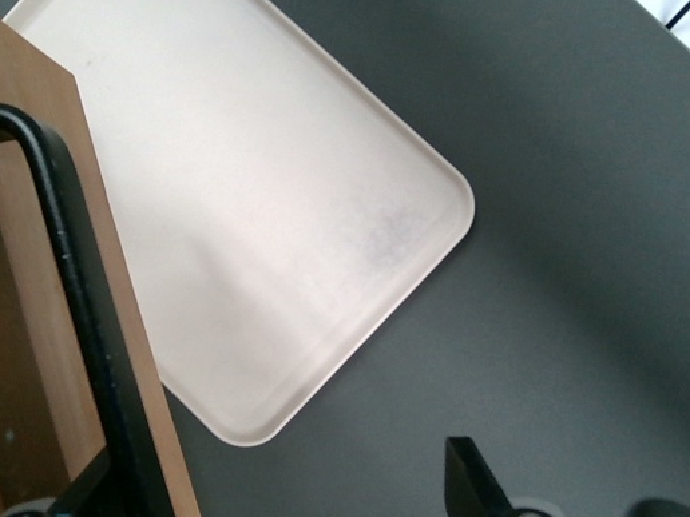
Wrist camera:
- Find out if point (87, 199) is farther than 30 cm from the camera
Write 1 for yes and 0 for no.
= 0
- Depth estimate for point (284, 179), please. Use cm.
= 40.1
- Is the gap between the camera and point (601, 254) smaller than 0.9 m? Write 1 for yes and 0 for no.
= 1
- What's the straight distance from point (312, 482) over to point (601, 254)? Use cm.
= 28.0
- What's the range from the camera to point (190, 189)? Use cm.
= 40.1
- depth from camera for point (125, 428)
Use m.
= 0.123
